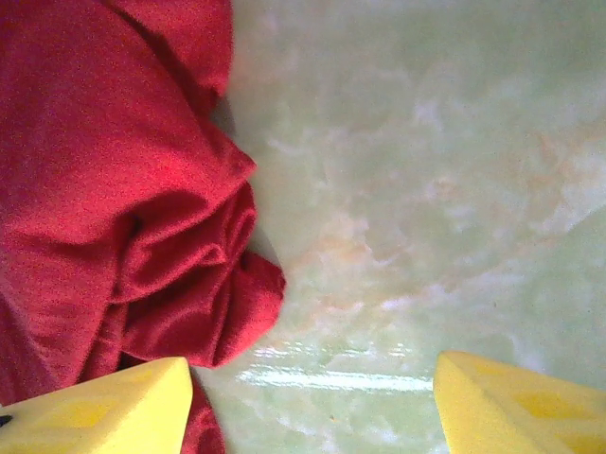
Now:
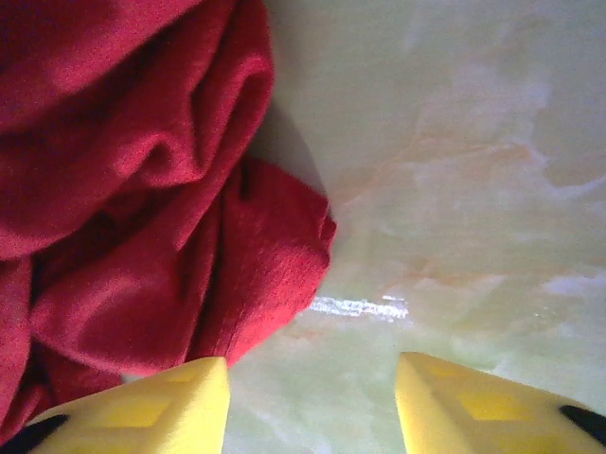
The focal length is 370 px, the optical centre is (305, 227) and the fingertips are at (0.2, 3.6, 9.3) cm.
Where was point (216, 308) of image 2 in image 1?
[229, 324]
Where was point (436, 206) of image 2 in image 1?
[331, 271]
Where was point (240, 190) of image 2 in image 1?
[242, 266]
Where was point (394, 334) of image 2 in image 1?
[318, 338]
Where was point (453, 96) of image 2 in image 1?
[333, 224]
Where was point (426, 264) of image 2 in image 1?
[329, 299]
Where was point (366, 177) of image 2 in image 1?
[300, 258]
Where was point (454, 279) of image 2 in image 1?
[343, 306]
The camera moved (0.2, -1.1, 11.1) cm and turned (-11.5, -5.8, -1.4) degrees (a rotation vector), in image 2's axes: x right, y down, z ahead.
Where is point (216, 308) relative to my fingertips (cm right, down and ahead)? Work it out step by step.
In image 1: (229, 324)
Lens distortion: small
Corrected for the turn = (229, 324) rotated by (11.5, 5.8, 1.4) degrees = (268, 245)
Disparity in y = 245 − 308 = -63 px
Pixels from centre = 245 − 227 = 18 px
Depth = (focal length × move down − pixels from centre × move ahead) ÷ disparity = (370 × (-1.1) − 18 × 11.1) ÷ (-63) = (-407 − 199.8) ÷ (-63) = -606.8 ÷ (-63) = 9.6 cm
Right of the camera = (x − centre x) × depth ÷ focal length = (216 − 305) × 9.6 ÷ 370 = -2.3 cm
Down from the camera = (y − centre y) × depth ÷ focal length = (308 − 227) × 9.6 ÷ 370 = 2.1 cm
Offset = (right, down, depth) − fingertips = (-2.3, 2.1, 9.6) − (0.2, 3.6, 9.3) = (-2.5, -1.5, 0.3) cm
Between the fingers? maybe
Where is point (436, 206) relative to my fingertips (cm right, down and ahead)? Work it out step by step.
In image 1: (331, 271)
Lens distortion: small
Corrected for the turn = (331, 271) rotated by (11.5, 5.8, 1.4) degrees = (369, 198)
Disparity in x = 369 − 436 = -67 px
Pixels from centre = 369 − 305 = 64 px
Depth = (focal length × move right − pixels from centre × move ahead) ÷ disparity = (370 × 0.2 − 64 × 11.1) ÷ (-67) = (74 − 710.4) ÷ (-67) = -636.4 ÷ (-67) = 9.5 cm
Right of the camera = (x − centre x) × depth ÷ focal length = (436 − 305) × 9.5 ÷ 370 = 3.4 cm
Down from the camera = (y − centre y) × depth ÷ focal length = (206 − 227) × 9.5 ÷ 370 = -0.5 cm
Offset = (right, down, depth) − fingertips = (3.4, -0.5, 9.5) − (0.2, 3.6, 9.3) = (3.2, -4.1, 0.2) cm
Between the fingers? no
